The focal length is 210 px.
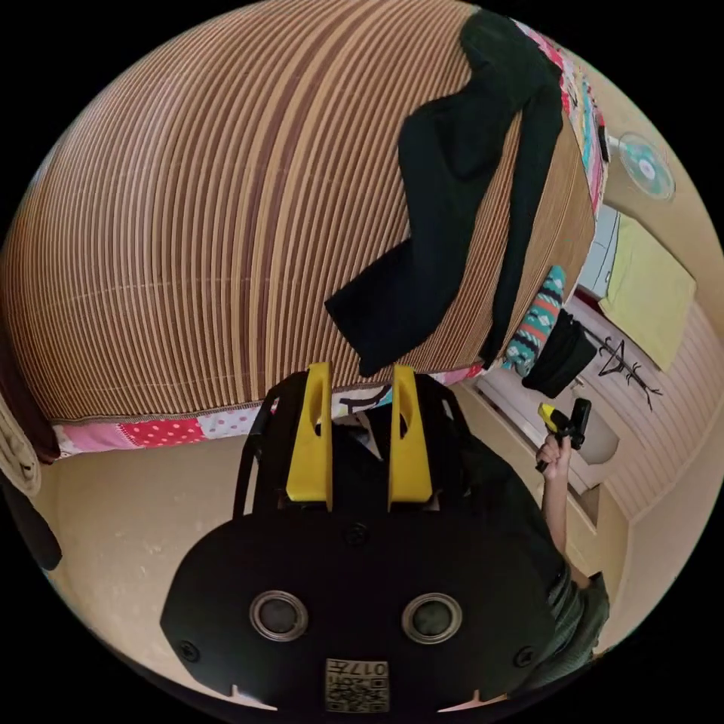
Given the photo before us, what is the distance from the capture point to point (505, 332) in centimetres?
45.1

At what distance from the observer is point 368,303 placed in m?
0.231

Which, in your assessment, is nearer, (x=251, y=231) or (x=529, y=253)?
(x=251, y=231)

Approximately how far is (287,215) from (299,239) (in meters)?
0.024

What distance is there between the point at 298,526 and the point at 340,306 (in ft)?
0.669

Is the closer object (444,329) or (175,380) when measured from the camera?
(175,380)

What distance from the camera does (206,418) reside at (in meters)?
0.211

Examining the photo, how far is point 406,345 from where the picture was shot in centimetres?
29.4

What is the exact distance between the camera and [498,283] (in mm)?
355

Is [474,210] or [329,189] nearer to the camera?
[329,189]

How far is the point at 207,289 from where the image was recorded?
0.139m

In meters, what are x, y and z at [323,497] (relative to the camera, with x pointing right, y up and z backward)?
(-0.013, -0.041, -0.060)

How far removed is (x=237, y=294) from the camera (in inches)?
6.15

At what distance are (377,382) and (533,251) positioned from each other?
48.4cm

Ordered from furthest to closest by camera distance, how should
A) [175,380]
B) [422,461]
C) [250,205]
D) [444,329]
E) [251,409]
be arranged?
[444,329], [251,409], [175,380], [250,205], [422,461]

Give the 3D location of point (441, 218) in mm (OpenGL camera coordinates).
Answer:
(84, 167, -191)

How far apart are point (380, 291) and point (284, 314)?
0.107 m

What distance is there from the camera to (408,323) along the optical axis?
26.6cm

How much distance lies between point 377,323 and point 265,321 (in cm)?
12.8

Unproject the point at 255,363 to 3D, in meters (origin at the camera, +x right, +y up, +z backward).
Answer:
(-0.115, 0.007, -0.206)

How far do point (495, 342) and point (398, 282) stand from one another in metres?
0.380

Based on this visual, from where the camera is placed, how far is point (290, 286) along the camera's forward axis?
7.02 inches

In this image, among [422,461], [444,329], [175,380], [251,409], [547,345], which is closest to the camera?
[422,461]
